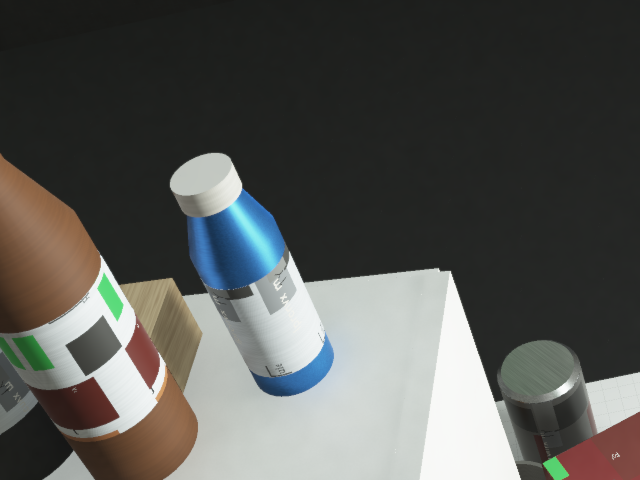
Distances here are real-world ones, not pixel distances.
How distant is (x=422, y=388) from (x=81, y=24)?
334.3cm

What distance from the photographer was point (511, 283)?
217.1 cm

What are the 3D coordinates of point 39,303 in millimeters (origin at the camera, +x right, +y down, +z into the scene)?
(-119, 27, 474)

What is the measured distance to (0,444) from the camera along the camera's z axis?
557mm

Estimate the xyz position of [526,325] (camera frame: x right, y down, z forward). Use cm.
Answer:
(38.3, 15.9, 207.5)

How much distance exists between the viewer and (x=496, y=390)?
1980mm

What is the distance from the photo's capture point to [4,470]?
56.7cm

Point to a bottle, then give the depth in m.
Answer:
(251, 278), 0.517 m

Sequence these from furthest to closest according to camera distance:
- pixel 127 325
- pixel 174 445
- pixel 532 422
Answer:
pixel 532 422 > pixel 174 445 > pixel 127 325

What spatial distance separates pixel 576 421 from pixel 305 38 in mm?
2421

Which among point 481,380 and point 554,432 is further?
point 554,432

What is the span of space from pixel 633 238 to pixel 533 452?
1329mm

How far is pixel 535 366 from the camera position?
88.7 centimetres

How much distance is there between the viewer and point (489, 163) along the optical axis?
247.8 cm

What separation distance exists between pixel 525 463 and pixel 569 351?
0.105m

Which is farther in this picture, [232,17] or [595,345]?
[232,17]

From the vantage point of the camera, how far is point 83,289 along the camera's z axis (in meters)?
0.486

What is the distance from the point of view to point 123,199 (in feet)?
9.356
